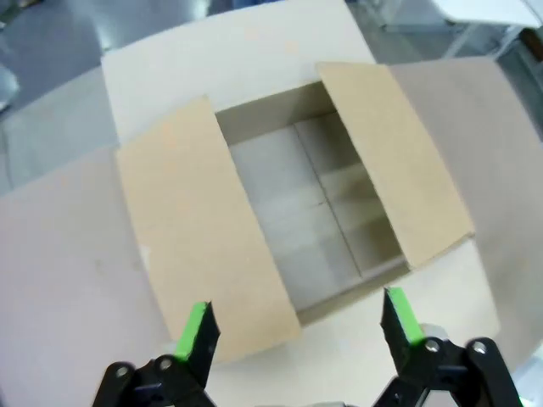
How far does the surface at 414,261 sit from the surface at 193,116 (cm)? A rough figure will do. Write numbers in words.
twenty-six centimetres
checking depth order, the surface at 193,116 or the surface at 77,41 nearer the camera?
the surface at 193,116
Camera-to-surface at 537,225 range (cm)? A rough figure will do. Write numbers in words.
forty-four centimetres
What's the z-distance of the surface at 355,238 from the camera (cm)? A rough figure will do. Write numbers in words.
forty-one centimetres
Estimate the camera's range to the surface at 414,261. I need it in cm. A rough figure will do. Write numbers in words.
twenty-seven centimetres
